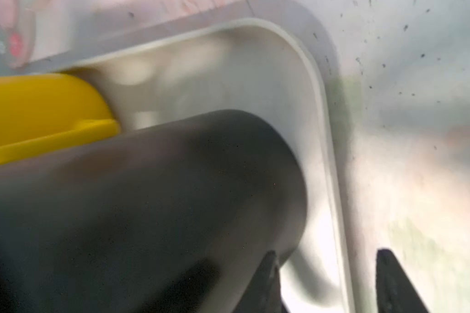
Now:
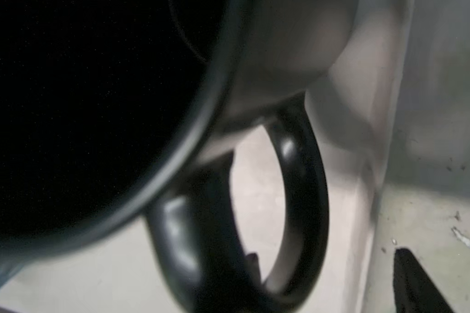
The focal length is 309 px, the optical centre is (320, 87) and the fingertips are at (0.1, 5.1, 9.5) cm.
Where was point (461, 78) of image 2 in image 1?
[407, 241]
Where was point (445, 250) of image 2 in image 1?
out of view
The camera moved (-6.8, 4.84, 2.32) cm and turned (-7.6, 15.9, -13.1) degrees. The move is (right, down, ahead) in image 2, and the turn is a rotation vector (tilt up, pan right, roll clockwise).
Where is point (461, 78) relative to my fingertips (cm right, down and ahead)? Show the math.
Match in image 1: (407, 241)
Lens distortion: small
Corrected for the turn = (407, 241) rotated by (7.6, -15.9, 13.1) degrees = (288, 195)
Shift in x = 288 - 461 = -173 px
Pixels from centre = 288 - 320 = -32 px
Depth = (focal length * move right - pixels from centre * move ahead) / shift = (309 * (-6.8) - (-32) * 2.32) / (-173) = (-2101.2 - (-74.24)) / (-173) = -2026.96 / (-173) = 11.7 cm
Right of the camera = (x - centre x) * depth / focal length = (461 - 320) * 11.7 / 309 = 5.3 cm
Down from the camera = (y - centre y) * depth / focal length = (78 - 87) * 11.7 / 309 = -0.3 cm
From the fingertips = (right, down, depth) - fingertips = (5.3, -0.3, 11.7) - (0.1, 5.1, 9.5) = (5.2, -5.4, 2.2) cm
Between the fingers? no
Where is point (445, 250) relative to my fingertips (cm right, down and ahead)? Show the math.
Match in image 1: out of view, so can't triangulate
Estimated depth ≈ 13.0 cm
Right of the camera ≈ 5.3 cm
Down from the camera ≈ 6.4 cm
From the fingertips = (right, down, depth) - fingertips = (5.3, 6.4, 13.0) - (0.1, 5.1, 9.5) = (5.2, 1.3, 3.5) cm
Between the fingers? no
